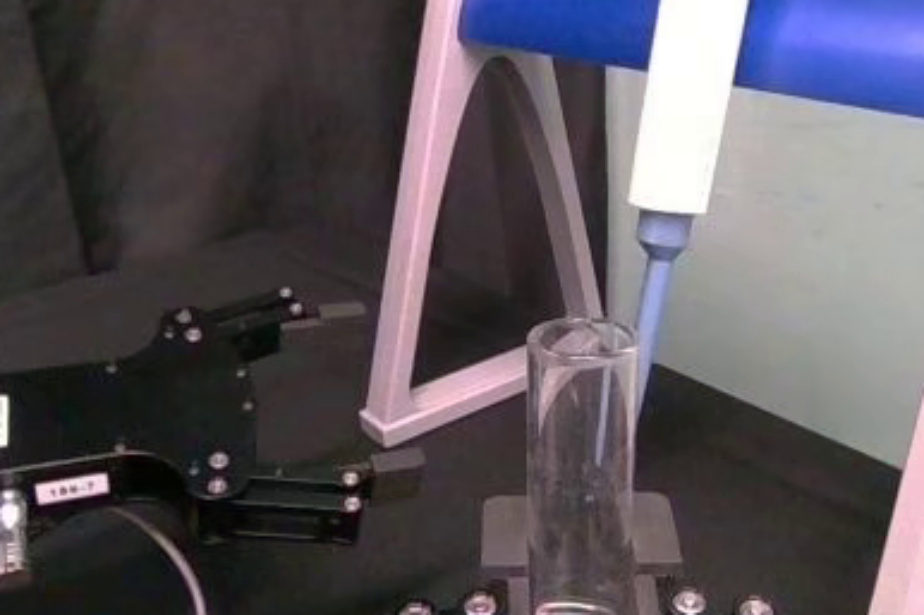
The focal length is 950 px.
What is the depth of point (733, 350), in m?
0.936
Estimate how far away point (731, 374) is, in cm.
94.8
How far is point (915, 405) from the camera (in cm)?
80.3
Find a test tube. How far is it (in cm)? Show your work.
Position in the image: (582, 422)
Endpoints: (527, 519), (633, 519)
Size in the image = 633 - 527 = 106 px
Actual size ~ 1.6 cm
Distance = focal length * actual size / size in the image = 950 * 1.6 / 106 = 14.3 cm
